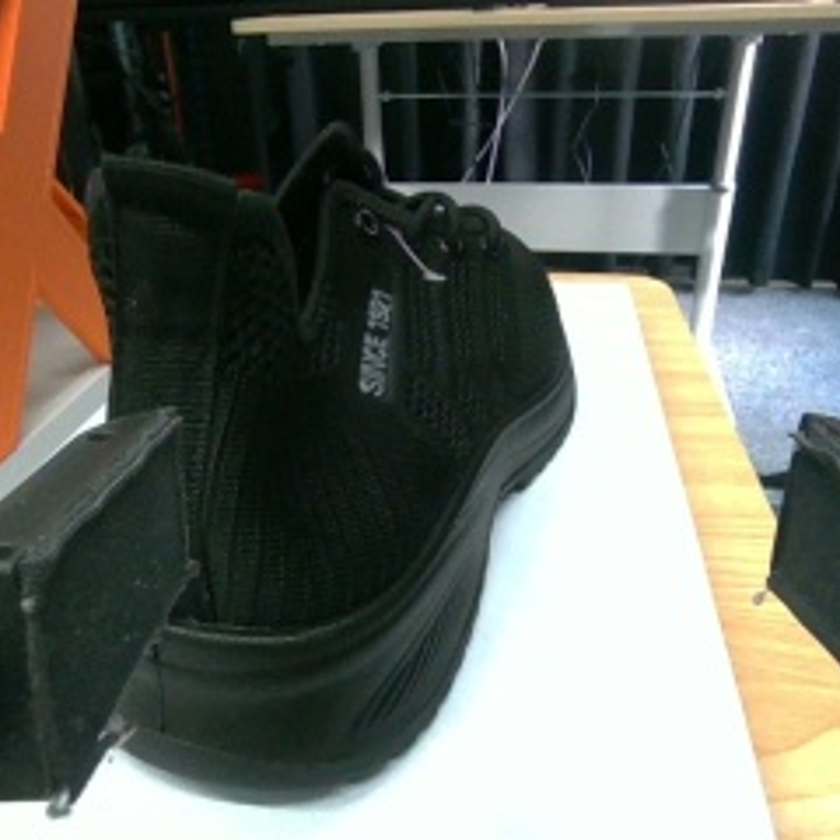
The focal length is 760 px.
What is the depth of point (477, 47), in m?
1.897
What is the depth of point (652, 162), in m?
1.964
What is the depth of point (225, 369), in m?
0.139
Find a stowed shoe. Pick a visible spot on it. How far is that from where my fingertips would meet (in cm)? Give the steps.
Where the fingertips would meet: pixel (465, 463), depth ≈ 11.2 cm
Stowed shoe: pixel (376, 411), depth ≈ 18.3 cm
Ahead = object depth - fingertip depth = 18.3 - 11.2 = 7.1 cm
Right of the fingertips ≈ -1.6 cm
Down from the fingertips ≈ -0.8 cm
Straight-line distance = sqrt(ahead^2 + right^2 + down^2) = sqrt(7.1^2 + (-1.6)^2 + (-0.8)^2) = 7.3 cm
